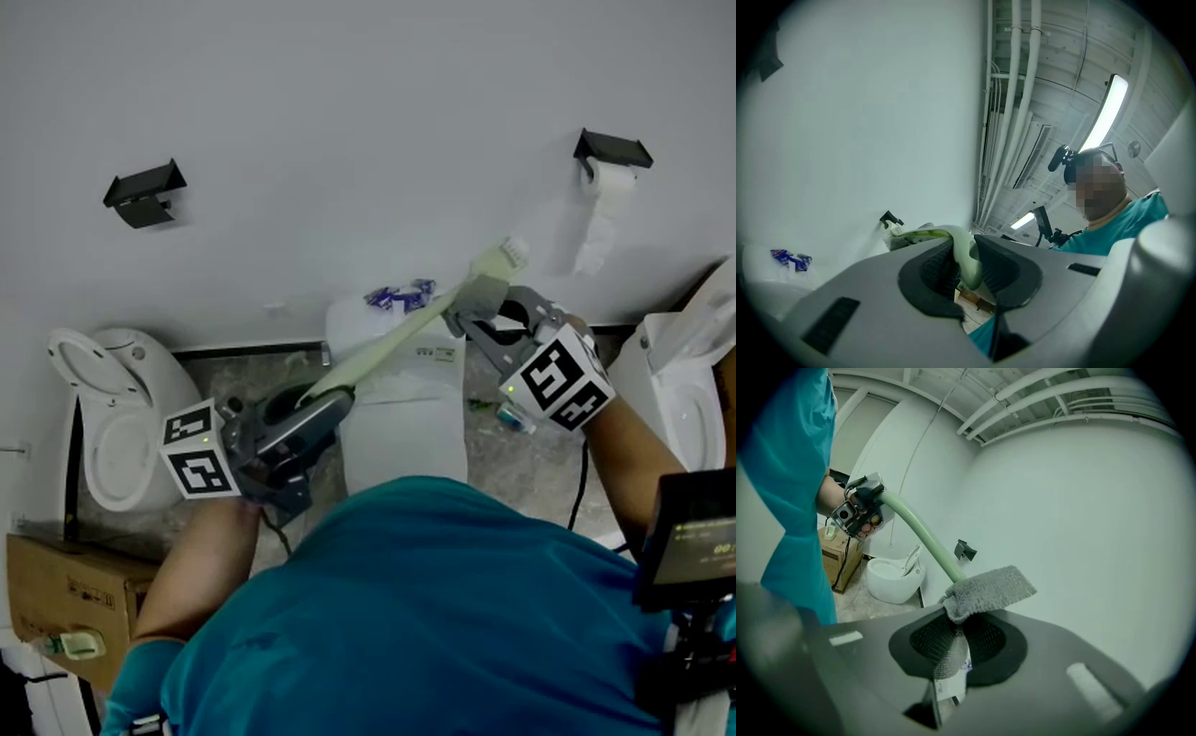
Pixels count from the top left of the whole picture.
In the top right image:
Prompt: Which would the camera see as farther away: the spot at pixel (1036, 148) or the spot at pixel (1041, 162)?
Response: That would be the spot at pixel (1041, 162).

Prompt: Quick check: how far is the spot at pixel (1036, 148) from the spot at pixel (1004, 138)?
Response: Straight line: 0.45 m.

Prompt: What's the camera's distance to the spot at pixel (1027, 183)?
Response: Looks like 1.95 m.

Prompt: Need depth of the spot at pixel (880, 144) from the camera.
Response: About 0.48 m.

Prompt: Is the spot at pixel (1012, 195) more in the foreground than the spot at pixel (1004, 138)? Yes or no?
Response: No.

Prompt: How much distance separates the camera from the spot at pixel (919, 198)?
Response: I'd say 0.95 m.

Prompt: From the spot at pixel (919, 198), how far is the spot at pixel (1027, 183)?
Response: approx 1.92 m

